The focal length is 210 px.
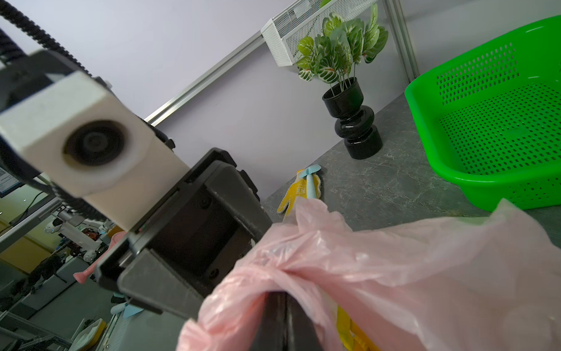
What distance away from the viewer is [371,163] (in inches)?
20.70

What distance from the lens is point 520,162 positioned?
1.041 ft

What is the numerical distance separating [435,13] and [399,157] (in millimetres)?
407

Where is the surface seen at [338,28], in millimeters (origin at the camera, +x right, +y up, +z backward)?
(128, 302, -450)

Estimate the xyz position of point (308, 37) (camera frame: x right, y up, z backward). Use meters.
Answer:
(0.065, 0.295, -0.468)

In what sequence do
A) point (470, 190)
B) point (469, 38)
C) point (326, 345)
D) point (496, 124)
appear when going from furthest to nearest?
point (469, 38), point (496, 124), point (470, 190), point (326, 345)

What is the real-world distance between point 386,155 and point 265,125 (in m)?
0.360

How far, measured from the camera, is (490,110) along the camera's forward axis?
42.0cm

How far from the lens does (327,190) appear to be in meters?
0.549

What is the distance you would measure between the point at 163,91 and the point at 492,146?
0.751 meters

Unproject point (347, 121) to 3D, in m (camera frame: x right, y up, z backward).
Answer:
(0.169, 0.127, -0.517)

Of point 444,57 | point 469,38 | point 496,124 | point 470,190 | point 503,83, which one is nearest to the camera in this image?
point 470,190

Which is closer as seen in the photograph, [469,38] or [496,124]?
[496,124]

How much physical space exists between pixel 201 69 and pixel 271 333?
64.1 centimetres

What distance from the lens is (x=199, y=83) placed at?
575 millimetres

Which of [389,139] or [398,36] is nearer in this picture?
[389,139]

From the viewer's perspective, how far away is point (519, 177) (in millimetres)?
221

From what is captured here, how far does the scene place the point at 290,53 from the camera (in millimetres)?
484

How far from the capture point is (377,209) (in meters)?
0.415

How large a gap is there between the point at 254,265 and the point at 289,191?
557mm

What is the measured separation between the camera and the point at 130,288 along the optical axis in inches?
3.93

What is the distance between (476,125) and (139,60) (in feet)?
2.619
